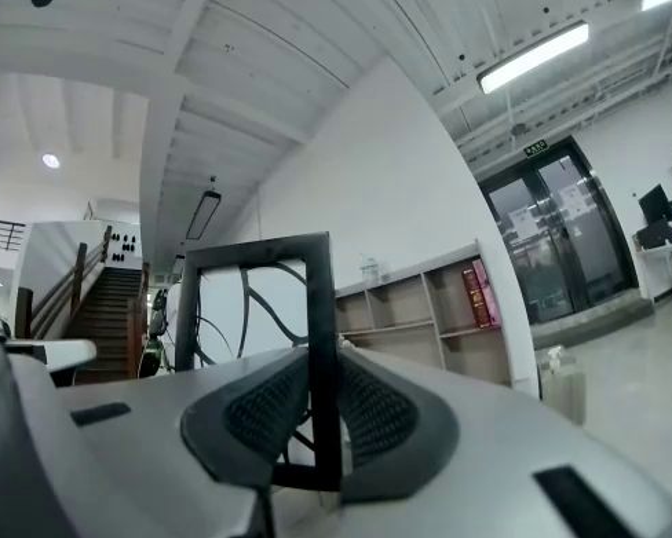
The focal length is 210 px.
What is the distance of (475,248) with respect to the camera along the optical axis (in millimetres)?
792

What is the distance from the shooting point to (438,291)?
0.919 metres

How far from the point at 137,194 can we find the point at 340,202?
18.990 ft

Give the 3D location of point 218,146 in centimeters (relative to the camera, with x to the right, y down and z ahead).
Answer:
(-117.9, -121.9, 169.0)

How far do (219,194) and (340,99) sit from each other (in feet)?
5.079

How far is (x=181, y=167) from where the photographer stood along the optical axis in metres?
1.773

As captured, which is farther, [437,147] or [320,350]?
[437,147]

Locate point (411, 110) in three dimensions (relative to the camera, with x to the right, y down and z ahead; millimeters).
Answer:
(464, -932, 1009)

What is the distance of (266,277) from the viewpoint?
0.417 feet

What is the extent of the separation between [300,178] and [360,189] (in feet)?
2.401

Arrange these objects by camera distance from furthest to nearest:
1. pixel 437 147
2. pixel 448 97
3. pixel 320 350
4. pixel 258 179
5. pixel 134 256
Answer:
pixel 134 256 → pixel 258 179 → pixel 448 97 → pixel 437 147 → pixel 320 350

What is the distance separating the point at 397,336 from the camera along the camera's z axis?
1.067 meters

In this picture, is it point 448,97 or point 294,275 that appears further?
point 448,97

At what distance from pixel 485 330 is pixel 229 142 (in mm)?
2433

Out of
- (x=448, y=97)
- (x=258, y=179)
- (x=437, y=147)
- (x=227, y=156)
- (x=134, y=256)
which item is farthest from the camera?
(x=134, y=256)

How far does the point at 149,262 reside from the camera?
340.6 cm

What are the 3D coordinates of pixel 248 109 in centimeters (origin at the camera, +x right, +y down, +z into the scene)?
(-64.1, -117.8, 120.5)

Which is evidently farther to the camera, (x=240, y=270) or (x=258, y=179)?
(x=258, y=179)

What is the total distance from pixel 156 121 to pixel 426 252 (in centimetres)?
206.7

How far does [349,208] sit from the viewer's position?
1333 millimetres

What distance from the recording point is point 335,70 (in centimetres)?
121.7

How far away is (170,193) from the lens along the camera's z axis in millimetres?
2095

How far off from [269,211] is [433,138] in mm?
1738
